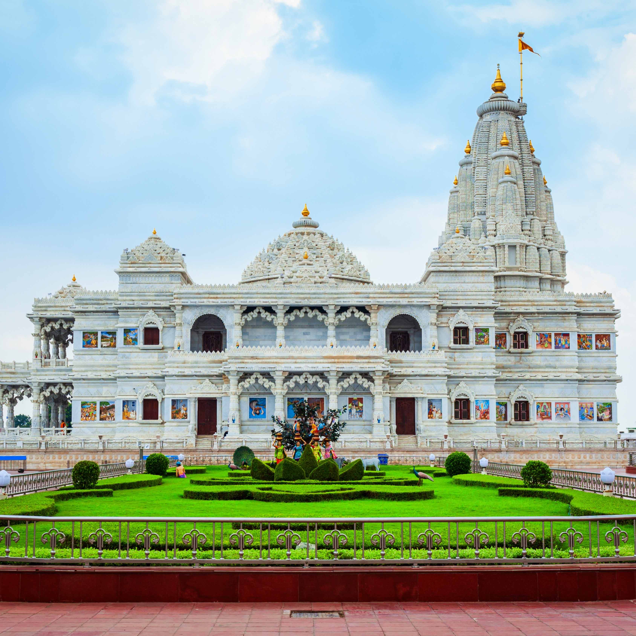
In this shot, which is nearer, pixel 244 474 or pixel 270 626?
pixel 270 626

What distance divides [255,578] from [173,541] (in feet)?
4.63

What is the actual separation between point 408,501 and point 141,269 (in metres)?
32.8

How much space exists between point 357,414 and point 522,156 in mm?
25749

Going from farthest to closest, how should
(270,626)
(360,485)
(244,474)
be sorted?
(244,474), (360,485), (270,626)

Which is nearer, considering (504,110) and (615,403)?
(615,403)

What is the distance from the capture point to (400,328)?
51.9 metres

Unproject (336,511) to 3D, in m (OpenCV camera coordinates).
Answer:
(0.41, 4.43, 18.55)

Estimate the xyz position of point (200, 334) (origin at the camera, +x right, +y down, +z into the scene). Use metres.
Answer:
(-7.51, 1.05, 51.97)

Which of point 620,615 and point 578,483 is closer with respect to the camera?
point 620,615

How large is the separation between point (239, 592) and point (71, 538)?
3.03m

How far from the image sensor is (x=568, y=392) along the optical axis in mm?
50531

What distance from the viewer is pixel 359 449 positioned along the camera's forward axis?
1563 inches

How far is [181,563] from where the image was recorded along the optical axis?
12148mm

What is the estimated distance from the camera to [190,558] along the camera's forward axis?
12.3 m

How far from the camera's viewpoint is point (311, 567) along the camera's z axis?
12.1 meters

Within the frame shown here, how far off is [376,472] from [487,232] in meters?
32.3

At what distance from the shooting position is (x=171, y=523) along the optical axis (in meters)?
16.3

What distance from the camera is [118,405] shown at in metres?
49.1

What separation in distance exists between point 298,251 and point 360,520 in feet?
138

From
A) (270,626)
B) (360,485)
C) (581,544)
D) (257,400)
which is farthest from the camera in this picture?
(257,400)

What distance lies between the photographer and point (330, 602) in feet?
38.9

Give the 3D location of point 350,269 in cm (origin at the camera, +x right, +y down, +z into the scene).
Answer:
(215, -321, 5372)
